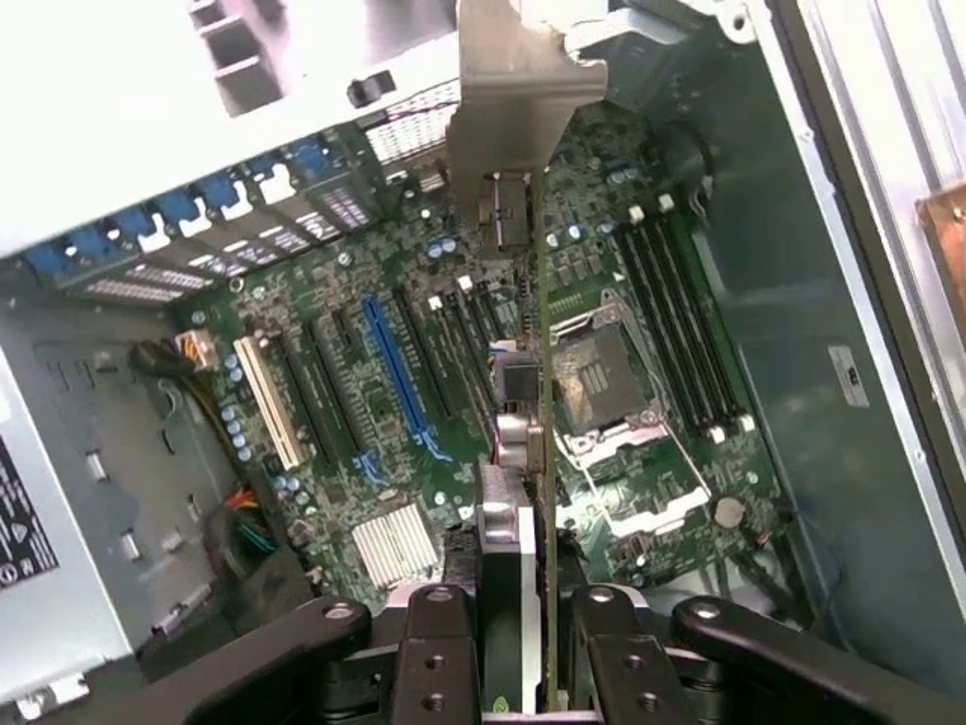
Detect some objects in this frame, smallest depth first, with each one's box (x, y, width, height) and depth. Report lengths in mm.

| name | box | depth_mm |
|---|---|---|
| black memory module slot | [392, 287, 62, 133] | 368 |
| black memory module slot | [272, 332, 65, 133] | 370 |
| black memory module slot | [303, 319, 62, 136] | 370 |
| green computer motherboard | [177, 106, 603, 500] | 371 |
| blue expansion slot | [362, 296, 65, 147] | 372 |
| silver heatsink | [352, 503, 86, 86] | 378 |
| black memory module slot | [614, 227, 92, 208] | 378 |

